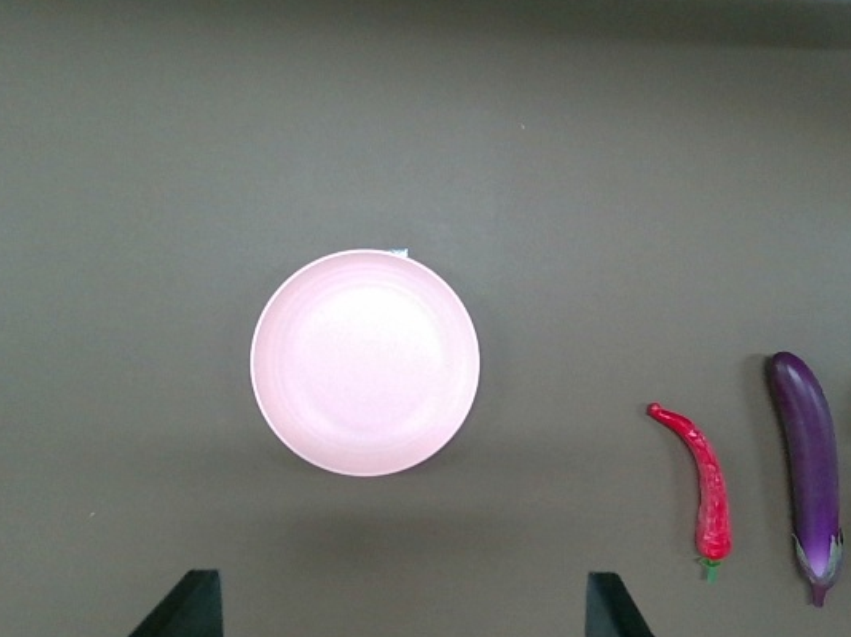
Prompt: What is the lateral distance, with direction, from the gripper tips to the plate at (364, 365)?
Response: Left 6 cm.

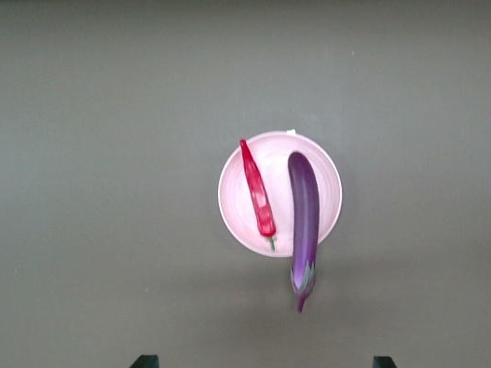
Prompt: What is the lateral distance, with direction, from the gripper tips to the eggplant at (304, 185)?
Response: Right 3 cm.

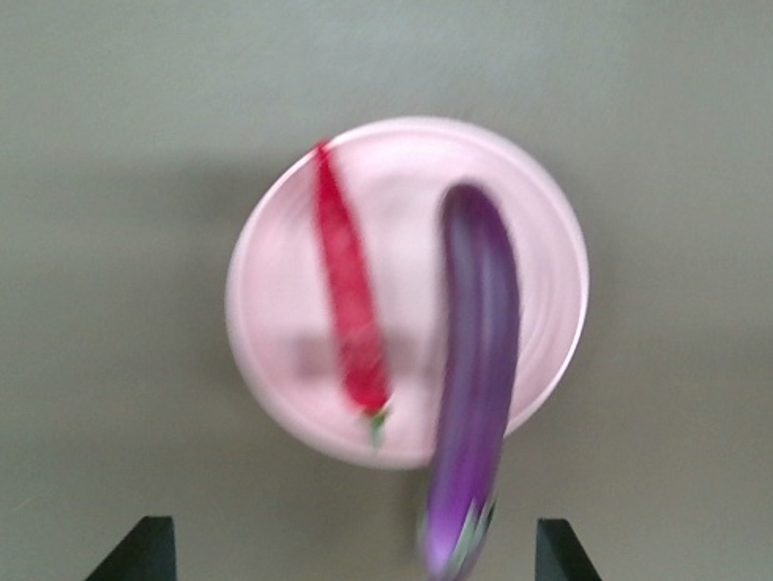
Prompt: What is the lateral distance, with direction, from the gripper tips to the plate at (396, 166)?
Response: Right 1 cm.

